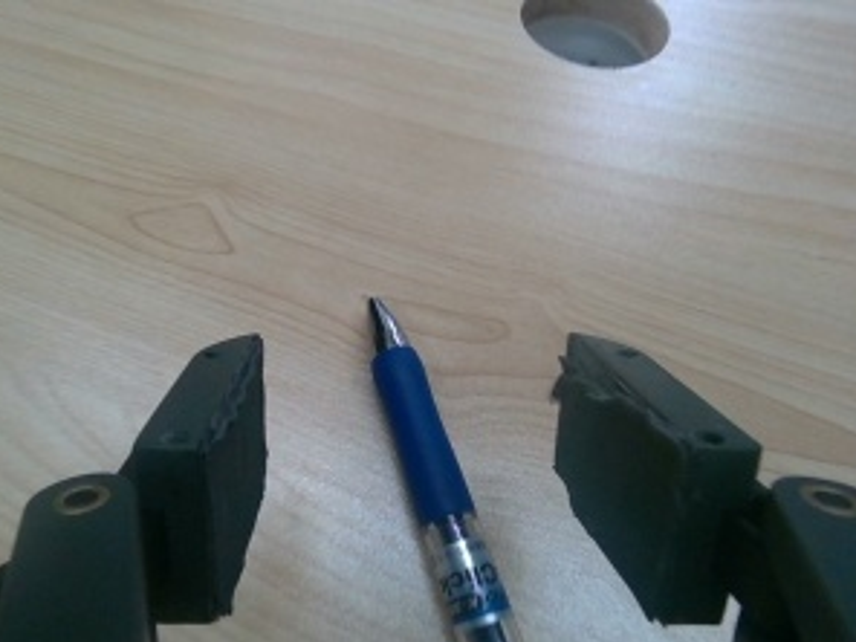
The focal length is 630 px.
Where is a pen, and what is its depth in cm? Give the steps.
Location: (469, 588)
Edges: (417, 508), (466, 490)
Span in pixels = sqrt((466 - 417)^2 + (508 - 490)^2) = 52 px
Real span: about 1.0 cm
Distance from the camera = focal length * real span / span in pixels = 630 * 1.0 / 52 = 12.1 cm
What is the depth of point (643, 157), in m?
0.183
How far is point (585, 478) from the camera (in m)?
0.091
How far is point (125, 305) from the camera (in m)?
0.158
